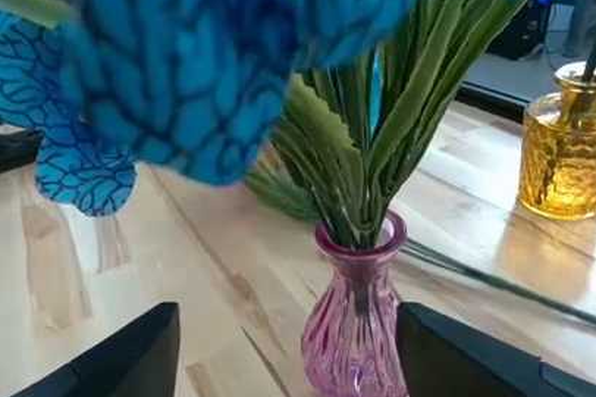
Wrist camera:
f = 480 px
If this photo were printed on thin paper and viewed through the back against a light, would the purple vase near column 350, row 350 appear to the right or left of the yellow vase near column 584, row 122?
right
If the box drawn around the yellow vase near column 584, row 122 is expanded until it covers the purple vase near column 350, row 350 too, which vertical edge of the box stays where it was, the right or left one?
right
